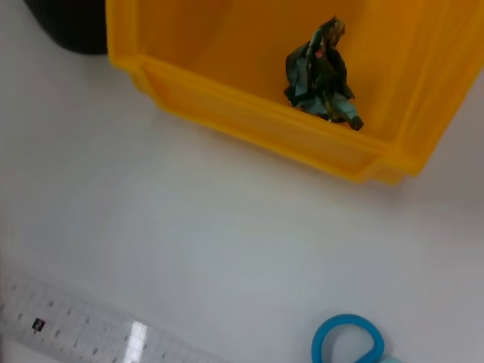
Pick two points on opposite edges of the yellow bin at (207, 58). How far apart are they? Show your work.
Physical size: about 13.9 cm
Edge pixels: (143, 91), (466, 91)
Size in pixels = 466 - 143 = 323 px
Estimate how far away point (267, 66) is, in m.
0.26
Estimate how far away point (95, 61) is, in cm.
27.1
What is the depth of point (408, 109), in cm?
19.5
